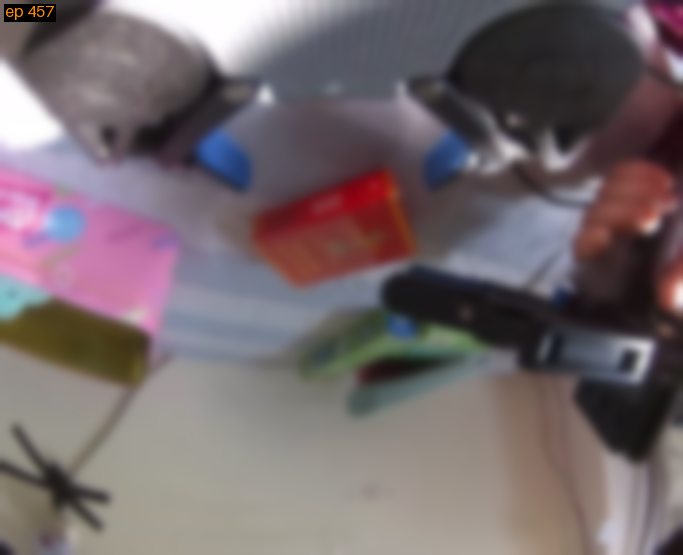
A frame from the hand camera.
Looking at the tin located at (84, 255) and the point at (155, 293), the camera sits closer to the tin located at (84, 255).
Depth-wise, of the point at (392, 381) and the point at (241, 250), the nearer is the point at (241, 250).
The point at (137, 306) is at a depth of 153 mm.
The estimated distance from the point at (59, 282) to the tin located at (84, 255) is 23 mm.
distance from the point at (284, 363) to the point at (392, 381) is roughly 156 mm
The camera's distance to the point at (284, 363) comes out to 438 mm.
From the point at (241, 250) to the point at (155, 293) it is 70 mm.
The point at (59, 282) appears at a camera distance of 120 mm.
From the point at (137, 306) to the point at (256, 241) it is 79 mm.
